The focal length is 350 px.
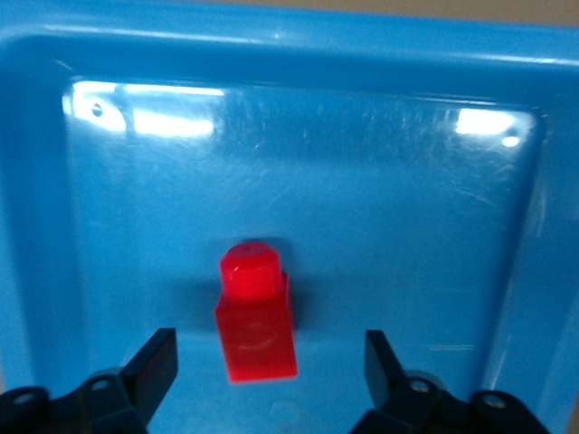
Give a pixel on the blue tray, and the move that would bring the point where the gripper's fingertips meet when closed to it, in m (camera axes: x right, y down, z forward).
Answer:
(407, 227), offset (0.066, -0.059, 0.005)

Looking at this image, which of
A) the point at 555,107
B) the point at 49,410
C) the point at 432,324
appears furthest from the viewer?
the point at 432,324

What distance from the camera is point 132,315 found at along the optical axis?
18.1 centimetres

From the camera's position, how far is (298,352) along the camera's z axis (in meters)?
0.189

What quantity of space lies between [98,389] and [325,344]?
0.113 m

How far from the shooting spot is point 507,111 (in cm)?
15.4

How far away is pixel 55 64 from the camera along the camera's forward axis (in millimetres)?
137

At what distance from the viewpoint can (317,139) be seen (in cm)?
15.7

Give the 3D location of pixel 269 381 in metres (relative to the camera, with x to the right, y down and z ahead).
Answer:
(-0.013, 0.089, 0.194)

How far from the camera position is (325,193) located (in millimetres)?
165

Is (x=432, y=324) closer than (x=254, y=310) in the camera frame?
No

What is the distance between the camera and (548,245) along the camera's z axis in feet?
0.525

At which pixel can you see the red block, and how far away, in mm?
(257,316), 148 mm

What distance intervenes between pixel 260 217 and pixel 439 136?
0.295 feet

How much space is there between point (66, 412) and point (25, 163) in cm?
9.9

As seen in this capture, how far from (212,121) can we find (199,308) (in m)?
0.094

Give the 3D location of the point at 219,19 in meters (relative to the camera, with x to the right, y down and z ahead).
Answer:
(-0.025, -0.070, 0.121)

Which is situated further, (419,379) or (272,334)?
(272,334)

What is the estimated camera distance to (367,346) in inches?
5.73
